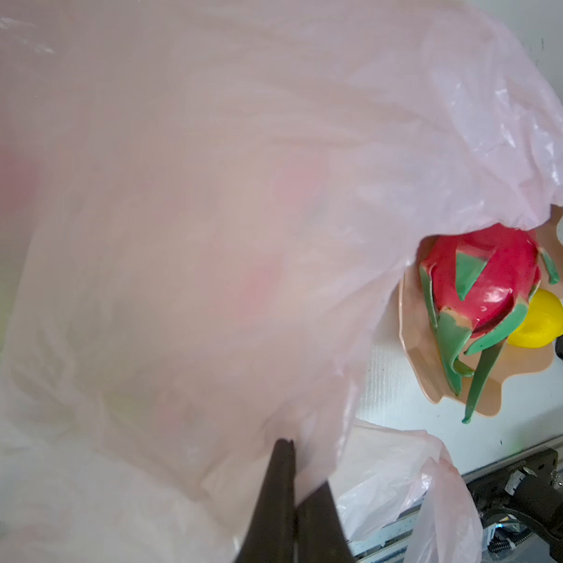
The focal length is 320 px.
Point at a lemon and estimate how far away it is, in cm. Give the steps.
Position in the image: (541, 327)
Edges: (528, 347), (557, 298)
Span in the image = sqrt((557 - 528)**2 + (347 - 298)**2) = 57 px
Physical span ~ 5.8 cm
Distance from the camera = focal length * physical span / span in the image = 320 * 5.8 / 57 = 32.6 cm
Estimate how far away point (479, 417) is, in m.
0.431
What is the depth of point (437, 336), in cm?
31.9
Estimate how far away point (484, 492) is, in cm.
45.0
